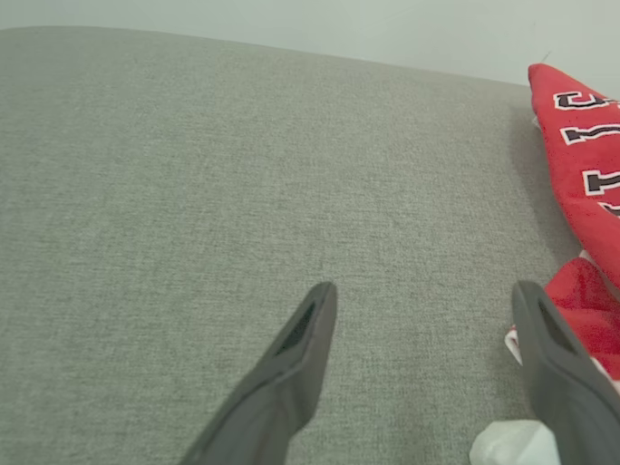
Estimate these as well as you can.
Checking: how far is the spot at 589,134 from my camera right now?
21.8 cm
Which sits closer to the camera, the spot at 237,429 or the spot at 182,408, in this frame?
The spot at 237,429
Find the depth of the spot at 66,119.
28.0 cm
